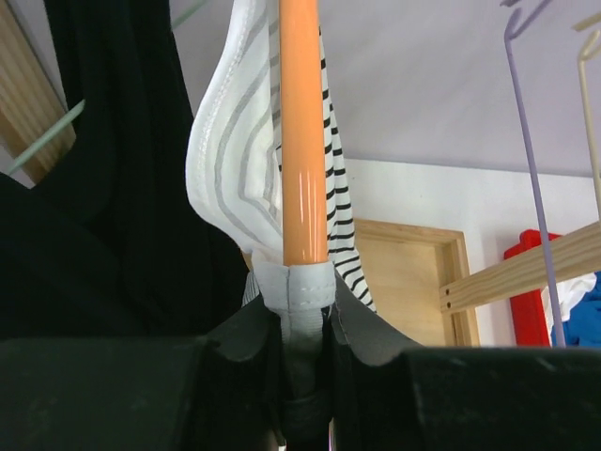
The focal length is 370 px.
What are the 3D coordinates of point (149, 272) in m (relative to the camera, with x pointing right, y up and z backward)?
(-0.153, -0.045, -0.360)

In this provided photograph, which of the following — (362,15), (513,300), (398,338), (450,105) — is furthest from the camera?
(513,300)

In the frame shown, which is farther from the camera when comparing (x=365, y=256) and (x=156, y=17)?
(x=365, y=256)

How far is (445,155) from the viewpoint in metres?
0.765

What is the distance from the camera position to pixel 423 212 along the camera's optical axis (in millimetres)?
725

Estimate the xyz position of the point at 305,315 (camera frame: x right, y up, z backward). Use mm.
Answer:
(0, -22, -89)

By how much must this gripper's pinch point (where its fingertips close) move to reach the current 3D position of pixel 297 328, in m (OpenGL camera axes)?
(-0.003, -0.006, 0.059)

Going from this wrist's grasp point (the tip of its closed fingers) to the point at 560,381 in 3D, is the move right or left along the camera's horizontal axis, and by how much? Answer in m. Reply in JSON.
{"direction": "right", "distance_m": 0.021}

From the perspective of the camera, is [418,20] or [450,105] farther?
[450,105]

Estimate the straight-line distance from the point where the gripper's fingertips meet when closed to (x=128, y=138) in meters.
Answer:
0.175

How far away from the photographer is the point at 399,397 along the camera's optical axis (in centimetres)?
3.7

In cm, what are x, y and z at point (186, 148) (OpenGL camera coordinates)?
(-9.7, 6.3, -29.9)

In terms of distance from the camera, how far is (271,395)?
68mm

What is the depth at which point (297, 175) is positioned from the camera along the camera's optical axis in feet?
0.296

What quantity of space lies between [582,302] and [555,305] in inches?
22.25

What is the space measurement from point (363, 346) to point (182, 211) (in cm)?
29.6

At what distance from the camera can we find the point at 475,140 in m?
0.724

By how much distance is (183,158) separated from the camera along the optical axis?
0.992ft

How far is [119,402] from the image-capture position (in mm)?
30

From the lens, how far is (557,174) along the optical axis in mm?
862

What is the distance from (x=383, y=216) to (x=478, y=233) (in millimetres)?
205

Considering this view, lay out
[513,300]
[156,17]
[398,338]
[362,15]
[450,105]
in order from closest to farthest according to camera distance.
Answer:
[398,338] → [156,17] → [362,15] → [450,105] → [513,300]

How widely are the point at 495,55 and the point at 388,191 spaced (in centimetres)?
28.9

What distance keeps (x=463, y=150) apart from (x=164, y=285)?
2.102 feet

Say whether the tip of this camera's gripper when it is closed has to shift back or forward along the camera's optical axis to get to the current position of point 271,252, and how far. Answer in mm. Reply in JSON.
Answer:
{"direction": "back", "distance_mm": 42}

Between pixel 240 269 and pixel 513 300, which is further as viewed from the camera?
pixel 513 300

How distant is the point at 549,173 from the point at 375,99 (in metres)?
0.535
